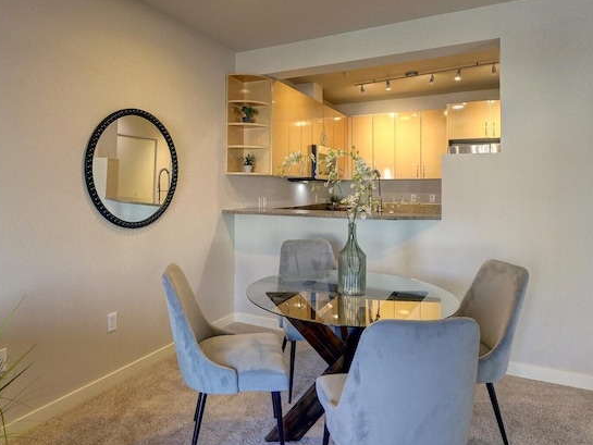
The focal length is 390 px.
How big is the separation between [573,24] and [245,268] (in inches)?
124

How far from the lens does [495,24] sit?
262cm

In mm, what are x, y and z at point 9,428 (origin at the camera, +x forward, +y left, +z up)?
(2020, 1439, -1032)

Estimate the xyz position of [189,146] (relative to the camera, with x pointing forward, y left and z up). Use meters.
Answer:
(3.18, 0.86, 0.62)

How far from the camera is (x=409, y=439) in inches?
45.3

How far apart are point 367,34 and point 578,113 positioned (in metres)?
1.62

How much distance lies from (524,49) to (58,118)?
296 cm

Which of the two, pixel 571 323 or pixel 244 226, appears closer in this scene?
pixel 571 323

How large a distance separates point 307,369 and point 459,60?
3352 mm

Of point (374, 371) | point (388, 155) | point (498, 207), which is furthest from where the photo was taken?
point (388, 155)

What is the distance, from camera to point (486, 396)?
92.2 inches

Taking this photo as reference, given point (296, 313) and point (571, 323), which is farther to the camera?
point (571, 323)

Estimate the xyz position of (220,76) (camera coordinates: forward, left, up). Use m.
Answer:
(3.49, 0.67, 1.30)

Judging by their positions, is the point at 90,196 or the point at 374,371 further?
the point at 90,196

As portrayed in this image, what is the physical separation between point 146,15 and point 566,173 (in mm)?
3046

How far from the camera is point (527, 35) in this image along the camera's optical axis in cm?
253

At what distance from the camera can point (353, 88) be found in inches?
197

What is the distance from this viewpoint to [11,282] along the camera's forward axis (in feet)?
6.76

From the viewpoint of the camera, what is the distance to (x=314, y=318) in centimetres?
169

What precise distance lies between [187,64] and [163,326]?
81.1 inches

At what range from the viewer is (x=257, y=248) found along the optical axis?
368 centimetres

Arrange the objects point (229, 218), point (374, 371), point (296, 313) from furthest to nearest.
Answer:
point (229, 218)
point (296, 313)
point (374, 371)

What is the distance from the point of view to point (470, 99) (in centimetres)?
514
